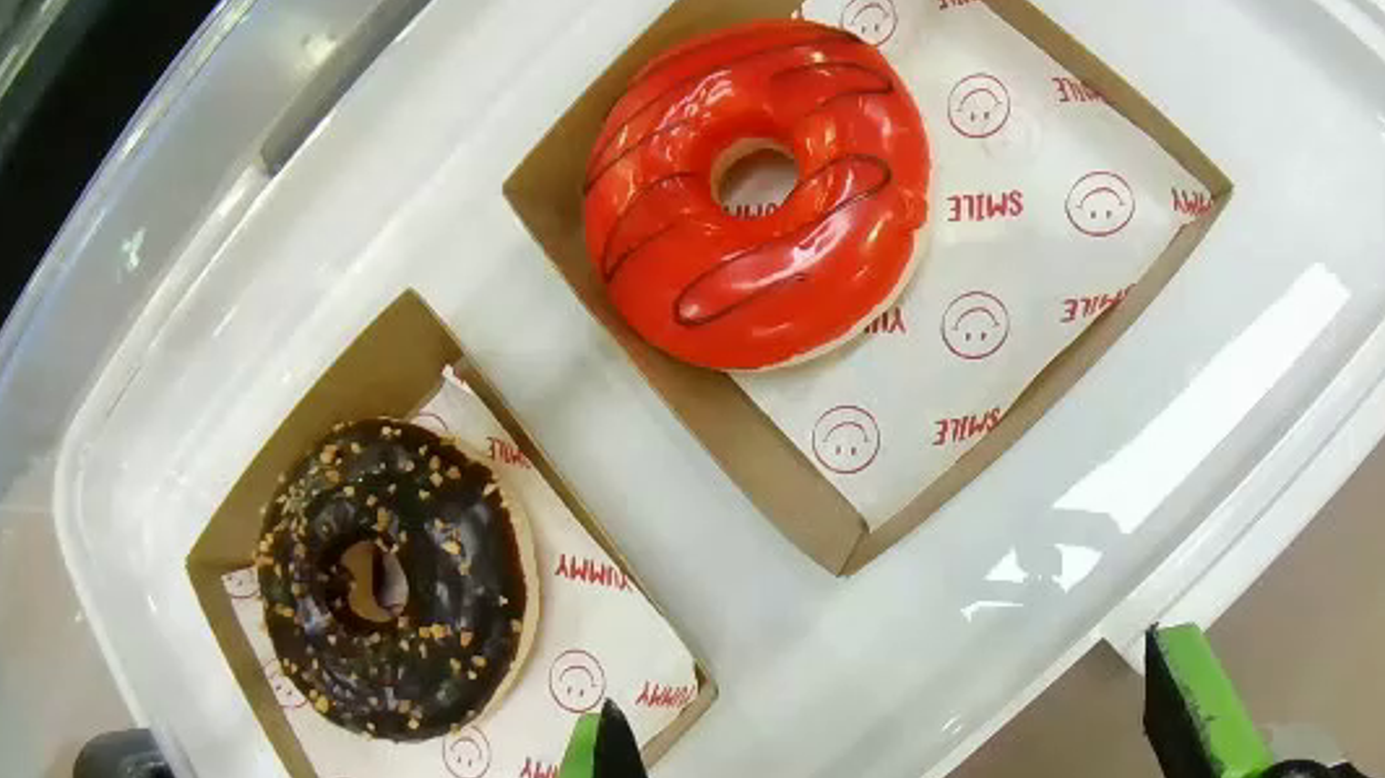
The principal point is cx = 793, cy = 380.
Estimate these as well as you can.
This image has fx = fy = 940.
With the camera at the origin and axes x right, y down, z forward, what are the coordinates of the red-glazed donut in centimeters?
(-1.4, -2.0, 22.3)

